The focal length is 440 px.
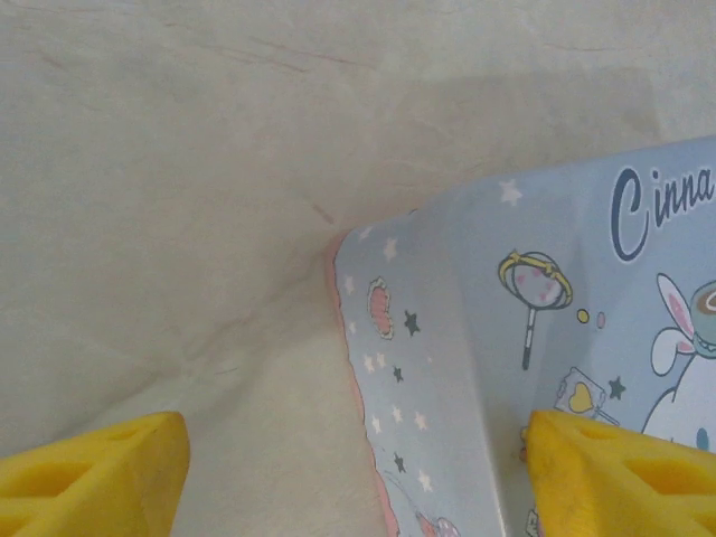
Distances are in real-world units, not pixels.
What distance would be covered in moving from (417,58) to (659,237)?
111mm

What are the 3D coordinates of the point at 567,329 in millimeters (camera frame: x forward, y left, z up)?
(100, -49, -14)

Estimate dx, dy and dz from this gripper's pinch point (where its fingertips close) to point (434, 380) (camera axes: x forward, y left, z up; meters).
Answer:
(0.010, -0.019, 0.009)

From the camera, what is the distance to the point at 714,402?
0.404ft

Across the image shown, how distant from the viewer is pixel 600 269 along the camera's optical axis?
4.15 inches

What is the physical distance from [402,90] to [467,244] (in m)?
0.10

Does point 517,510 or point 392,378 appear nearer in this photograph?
point 517,510

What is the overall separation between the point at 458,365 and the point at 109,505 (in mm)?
66

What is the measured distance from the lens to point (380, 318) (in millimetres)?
123

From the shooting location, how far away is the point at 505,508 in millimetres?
90

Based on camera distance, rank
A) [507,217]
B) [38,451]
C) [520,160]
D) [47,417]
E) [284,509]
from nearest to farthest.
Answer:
[38,451] < [507,217] < [47,417] < [284,509] < [520,160]

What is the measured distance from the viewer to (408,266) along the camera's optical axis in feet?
0.34

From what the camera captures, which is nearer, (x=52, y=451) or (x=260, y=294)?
(x=52, y=451)

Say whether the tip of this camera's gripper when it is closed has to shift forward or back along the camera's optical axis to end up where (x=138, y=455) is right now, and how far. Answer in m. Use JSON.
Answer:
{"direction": "back", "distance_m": 0.019}

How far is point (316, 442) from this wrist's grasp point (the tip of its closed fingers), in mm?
65

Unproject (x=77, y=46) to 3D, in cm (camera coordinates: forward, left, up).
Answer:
(12.7, 8.0, 6.5)

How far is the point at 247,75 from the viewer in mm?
147

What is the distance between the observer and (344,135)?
16.1 cm

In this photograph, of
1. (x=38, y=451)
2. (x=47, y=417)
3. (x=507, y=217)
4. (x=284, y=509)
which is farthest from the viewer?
(x=284, y=509)

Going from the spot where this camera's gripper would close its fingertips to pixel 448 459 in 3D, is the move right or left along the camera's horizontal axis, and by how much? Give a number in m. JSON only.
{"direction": "right", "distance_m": 0.022}

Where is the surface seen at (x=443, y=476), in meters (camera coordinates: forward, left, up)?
(0.109, -0.023, -0.051)

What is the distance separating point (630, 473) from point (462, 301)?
0.04m

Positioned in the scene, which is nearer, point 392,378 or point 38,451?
point 38,451

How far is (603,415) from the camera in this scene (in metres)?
0.10

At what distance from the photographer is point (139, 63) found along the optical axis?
13.3 cm

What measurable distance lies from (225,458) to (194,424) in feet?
0.05

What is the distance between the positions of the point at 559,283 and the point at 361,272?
0.176 feet
